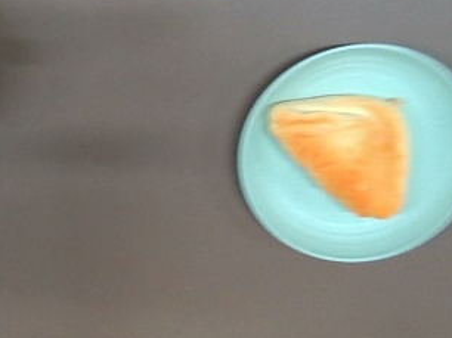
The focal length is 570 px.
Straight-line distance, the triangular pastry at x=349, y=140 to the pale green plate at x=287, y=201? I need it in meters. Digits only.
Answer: 0.088
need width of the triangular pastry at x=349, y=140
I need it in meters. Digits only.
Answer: 0.100
